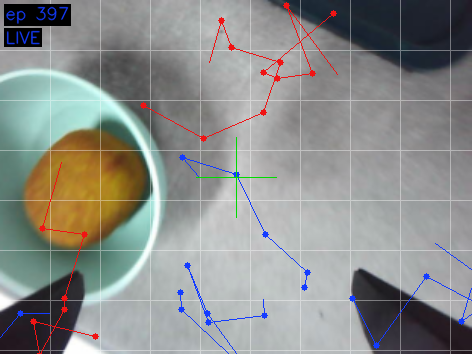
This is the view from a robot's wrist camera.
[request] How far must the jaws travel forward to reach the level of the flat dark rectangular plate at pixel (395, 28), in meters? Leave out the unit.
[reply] 0.103
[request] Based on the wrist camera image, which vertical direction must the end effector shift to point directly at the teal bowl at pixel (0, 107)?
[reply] up
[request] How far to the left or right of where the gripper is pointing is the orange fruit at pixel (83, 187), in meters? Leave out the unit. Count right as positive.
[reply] -0.072
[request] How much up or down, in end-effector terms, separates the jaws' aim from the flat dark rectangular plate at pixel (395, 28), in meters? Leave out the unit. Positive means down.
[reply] -0.083
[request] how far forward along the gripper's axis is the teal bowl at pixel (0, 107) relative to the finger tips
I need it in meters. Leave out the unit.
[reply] 0.093
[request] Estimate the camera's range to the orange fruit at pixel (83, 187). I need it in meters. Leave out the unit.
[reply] 0.194
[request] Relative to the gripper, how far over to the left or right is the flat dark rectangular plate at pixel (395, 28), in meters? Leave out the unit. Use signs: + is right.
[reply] 0.090
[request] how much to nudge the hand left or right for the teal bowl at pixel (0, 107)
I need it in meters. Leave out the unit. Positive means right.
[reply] -0.115
